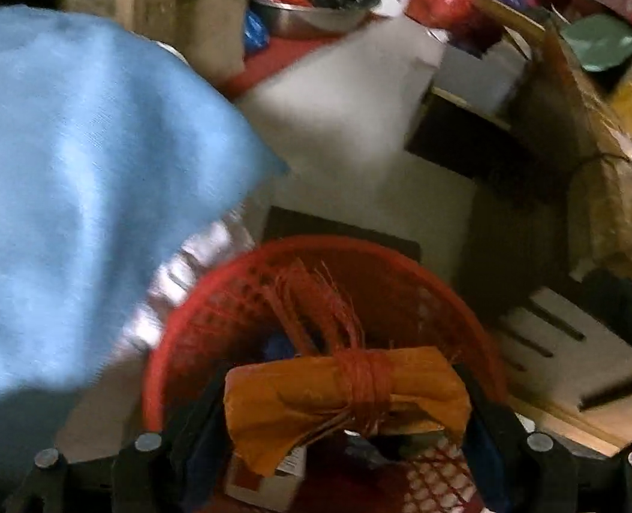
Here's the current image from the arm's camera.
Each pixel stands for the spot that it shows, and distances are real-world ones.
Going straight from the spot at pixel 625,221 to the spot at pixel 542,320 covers 156 millimeters.
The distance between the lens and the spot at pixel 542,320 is 331 millimeters.
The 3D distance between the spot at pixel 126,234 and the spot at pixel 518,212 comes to 490 millimeters.
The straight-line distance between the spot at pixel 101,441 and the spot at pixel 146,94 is 233 millimeters.
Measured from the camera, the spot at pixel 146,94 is 217 millimeters away.
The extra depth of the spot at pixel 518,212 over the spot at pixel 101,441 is 281 millimeters.
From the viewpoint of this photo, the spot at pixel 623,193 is 229 millimeters away.
